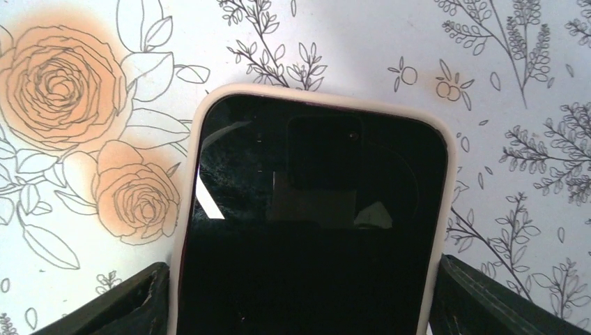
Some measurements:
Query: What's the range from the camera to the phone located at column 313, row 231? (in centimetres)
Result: 9.3 centimetres
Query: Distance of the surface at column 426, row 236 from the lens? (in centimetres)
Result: 9.4 centimetres
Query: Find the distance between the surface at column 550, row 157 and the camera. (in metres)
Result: 0.105 metres
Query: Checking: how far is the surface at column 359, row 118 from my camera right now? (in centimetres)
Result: 9.1 centimetres
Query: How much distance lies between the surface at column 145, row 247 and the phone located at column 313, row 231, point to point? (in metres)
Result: 0.055 metres
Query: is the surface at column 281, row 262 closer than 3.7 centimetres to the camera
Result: no
